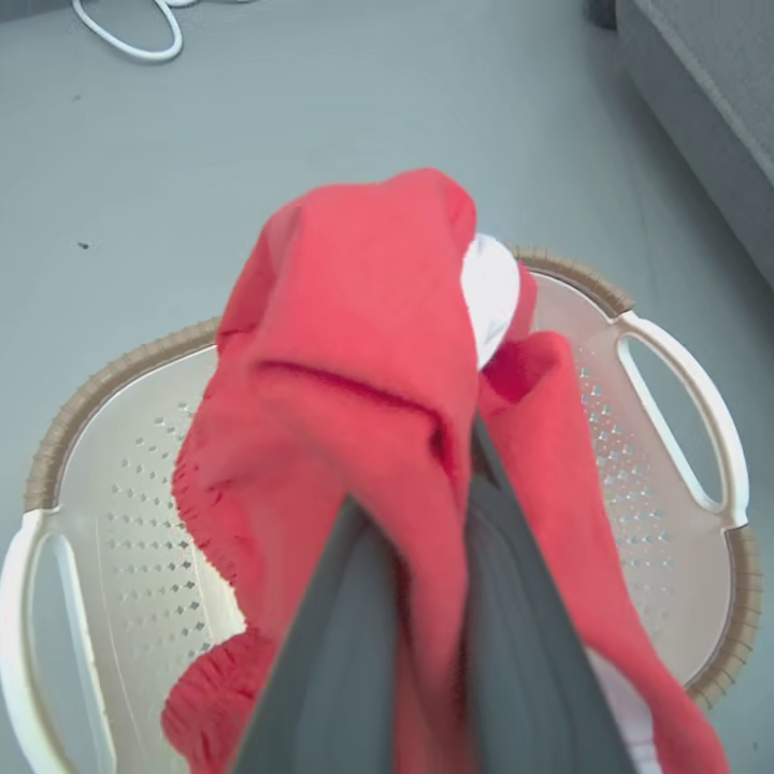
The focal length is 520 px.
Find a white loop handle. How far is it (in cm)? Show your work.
Pixel: (638, 326)
Edges: (636, 314), (746, 523)
Span in pixels = √((746 - 636)² + (523 - 314)²) = 236 px
True span ≈ 11.0 cm
Distance from the camera = focal length × true span / span in pixels = 520 × 11.0 / 236 = 24.2 cm
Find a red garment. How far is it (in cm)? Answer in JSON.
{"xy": [345, 393], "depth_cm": 7.6}
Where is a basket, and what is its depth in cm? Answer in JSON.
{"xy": [149, 598], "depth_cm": 26.6}
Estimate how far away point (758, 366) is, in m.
0.455
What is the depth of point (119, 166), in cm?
44.1
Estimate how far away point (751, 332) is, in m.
0.466
